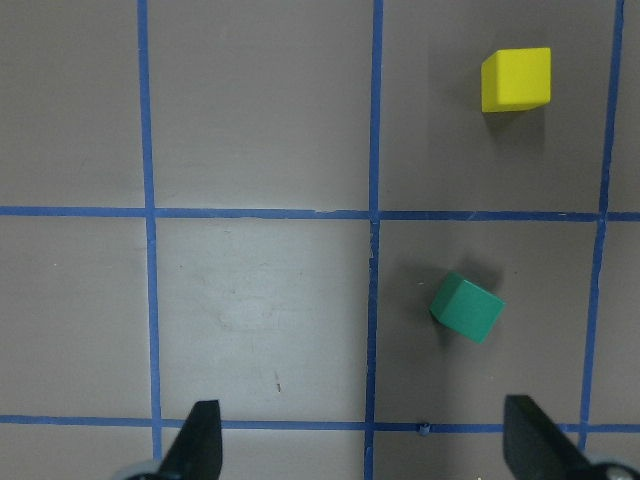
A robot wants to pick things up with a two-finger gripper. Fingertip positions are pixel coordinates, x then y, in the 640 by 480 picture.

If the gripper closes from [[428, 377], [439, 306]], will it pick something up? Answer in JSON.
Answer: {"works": false, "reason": "finger_hits_object"}

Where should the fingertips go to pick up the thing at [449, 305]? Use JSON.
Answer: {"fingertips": [[444, 333], [482, 274]]}

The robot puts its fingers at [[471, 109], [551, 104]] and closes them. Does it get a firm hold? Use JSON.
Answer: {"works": true}

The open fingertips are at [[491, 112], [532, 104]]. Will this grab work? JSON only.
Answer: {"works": false, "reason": "too_narrow"}

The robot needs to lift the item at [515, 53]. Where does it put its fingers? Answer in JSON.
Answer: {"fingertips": [[475, 112], [538, 46]]}

